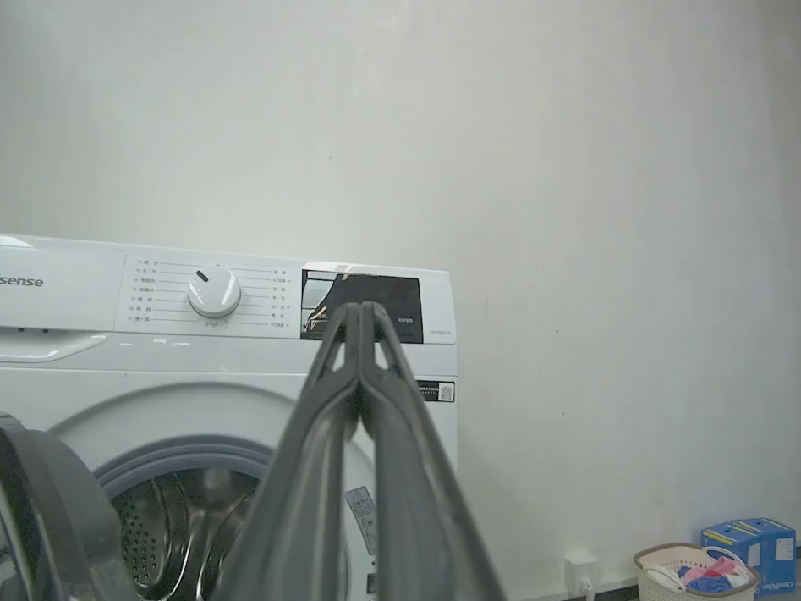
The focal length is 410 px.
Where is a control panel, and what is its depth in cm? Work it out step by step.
Pixel: (196, 294)
Opposite edges: (175, 334), (181, 249)
Size in the image = √((181 − 175)² + (334 − 249)²) = 85 px
True size ≈ 9.7 cm
Depth = focal length × true size ÷ size in the image = 410 × 9.7 ÷ 85 = 46.8 cm
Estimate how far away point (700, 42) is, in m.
1.334
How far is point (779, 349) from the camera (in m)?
1.326
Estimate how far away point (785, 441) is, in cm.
132.3
